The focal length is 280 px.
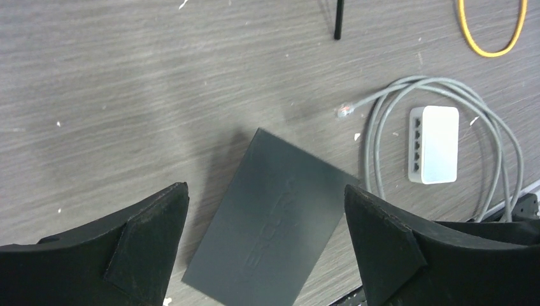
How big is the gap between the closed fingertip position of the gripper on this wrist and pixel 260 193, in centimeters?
8.1

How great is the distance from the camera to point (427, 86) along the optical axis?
0.379m

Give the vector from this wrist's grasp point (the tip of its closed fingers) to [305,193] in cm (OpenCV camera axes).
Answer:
(3.3, 1.4, 8.1)

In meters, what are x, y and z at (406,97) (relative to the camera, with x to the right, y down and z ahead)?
(0.186, -0.078, 0.373)

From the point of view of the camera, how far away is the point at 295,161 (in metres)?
0.231

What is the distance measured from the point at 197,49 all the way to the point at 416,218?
9.61 inches

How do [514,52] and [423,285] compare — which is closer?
[423,285]

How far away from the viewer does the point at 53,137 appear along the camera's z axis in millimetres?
225

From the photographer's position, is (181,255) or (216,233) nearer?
(216,233)

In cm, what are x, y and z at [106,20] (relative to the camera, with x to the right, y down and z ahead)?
(-14.1, -11.6, 23.5)

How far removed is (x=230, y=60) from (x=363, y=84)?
17.1cm

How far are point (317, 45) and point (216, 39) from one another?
0.382ft

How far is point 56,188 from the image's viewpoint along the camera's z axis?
227 mm

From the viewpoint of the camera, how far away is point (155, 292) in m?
0.107

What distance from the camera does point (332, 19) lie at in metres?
0.321

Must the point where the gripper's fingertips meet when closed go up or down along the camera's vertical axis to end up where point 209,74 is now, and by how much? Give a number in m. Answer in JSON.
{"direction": "up", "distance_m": 0.096}

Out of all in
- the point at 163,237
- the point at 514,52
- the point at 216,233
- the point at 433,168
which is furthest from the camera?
the point at 514,52

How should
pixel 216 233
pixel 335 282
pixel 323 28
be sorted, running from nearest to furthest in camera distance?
pixel 216 233
pixel 323 28
pixel 335 282

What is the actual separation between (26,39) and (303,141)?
262mm

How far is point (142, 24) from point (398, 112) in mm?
320

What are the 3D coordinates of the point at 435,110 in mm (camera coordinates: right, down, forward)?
(220, -59, 363)

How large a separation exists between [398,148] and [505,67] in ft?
0.891

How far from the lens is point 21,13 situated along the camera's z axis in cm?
21.3

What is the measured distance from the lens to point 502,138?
46.2 cm

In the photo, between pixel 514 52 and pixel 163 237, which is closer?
pixel 163 237

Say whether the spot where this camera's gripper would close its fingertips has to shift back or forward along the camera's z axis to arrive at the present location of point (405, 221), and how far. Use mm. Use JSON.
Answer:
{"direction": "back", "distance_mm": 61}

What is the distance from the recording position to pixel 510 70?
0.459 metres
